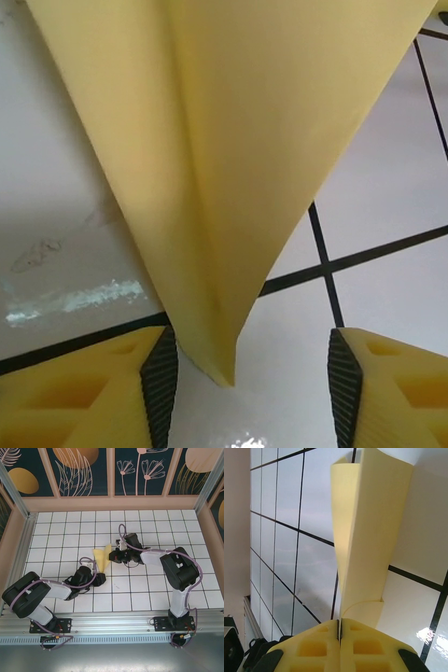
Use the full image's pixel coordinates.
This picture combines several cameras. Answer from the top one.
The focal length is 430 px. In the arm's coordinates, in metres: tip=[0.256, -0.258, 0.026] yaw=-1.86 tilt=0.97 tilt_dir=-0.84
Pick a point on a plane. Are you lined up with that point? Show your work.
Plane: pixel (227, 125)
Going straight down, the gripper lands at: (220, 345)
Error right in the picture ≈ -0.012 m
Error up in the picture ≈ 0.048 m
Picture right, in the arm's axes = (cos(yaw), sin(yaw)) = (cos(-1.86), sin(-1.86)) = (-0.285, -0.958)
Picture up, in the arm's axes = (-sin(yaw), cos(yaw)) = (0.958, -0.285)
Move = error right × picture right + error up × picture up = -0.012 × (-0.285, -0.958) + 0.048 × (0.958, -0.285) = (0.049, -0.002) m
Target = tip + move = (0.256, -0.258) + (0.049, -0.002) = (0.305, -0.260) m
Distance to move = √(0.049² + (-0.002)²) = 0.049 m
Lined up (within 0.02 m)? 0.049 ≥ 0.02, so no
